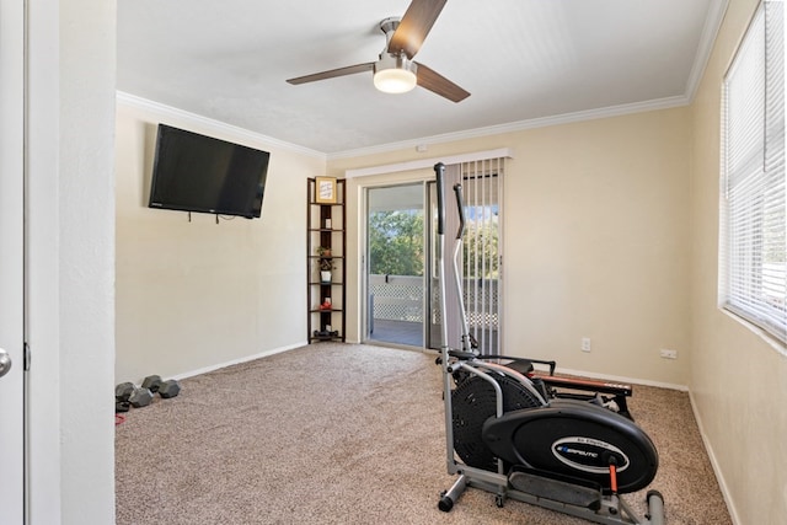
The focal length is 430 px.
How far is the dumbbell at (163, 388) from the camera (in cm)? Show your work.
Opposite edges: (142, 382), (180, 392)
True span ≈ 30.6 cm
Span in pixels = √((180 - 142)² + (392 - 382)²) = 39 px
Depth = focal length · true span / span in pixels = 430 · 30.6 / 39 = 337.4 cm
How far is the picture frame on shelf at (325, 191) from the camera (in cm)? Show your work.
Opposite edges: (325, 176), (325, 204)
True span ≈ 33.3 cm
Span in pixels = 204 - 176 = 28 px
Depth = focal length · true span / span in pixels = 430 · 33.3 / 28 = 511.4 cm
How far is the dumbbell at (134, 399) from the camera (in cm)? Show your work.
Opposite edges: (114, 397), (154, 397)
True span ≈ 28.5 cm
Span in pixels = 154 - 114 = 40 px
Depth = focal length · true span / span in pixels = 430 · 28.5 / 40 = 306.4 cm
